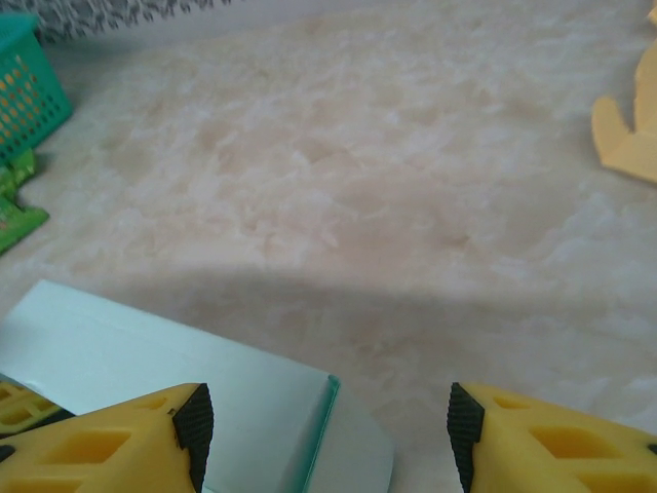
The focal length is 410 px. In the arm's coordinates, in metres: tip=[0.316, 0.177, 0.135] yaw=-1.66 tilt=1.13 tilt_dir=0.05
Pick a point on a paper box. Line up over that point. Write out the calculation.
Paper box: at (293, 433)
Going straight down, the gripper lands at: (406, 482)
Offset right in the picture ≈ -0.015 m
Offset up in the picture ≈ -0.002 m
Picture right, in the arm's axes = (cos(yaw), sin(yaw)) = (cos(-1.66), sin(-1.66)) = (-0.089, -0.996)
Picture up, in the arm's axes = (-sin(yaw), cos(yaw)) = (0.996, -0.089)
Move = offset right × picture right + offset up × picture up = -0.015 × (-0.089, -0.996) + (-0.002) × (0.996, -0.089) = (-0.001, 0.015) m
Goal = tip + move = (0.316, 0.177) + (-0.001, 0.015) = (0.315, 0.192) m
Length of the move = √((-0.001)² + 0.015²) = 0.015 m
Lined up already (within 0.02 m)? 0.015 < 0.02, so yes
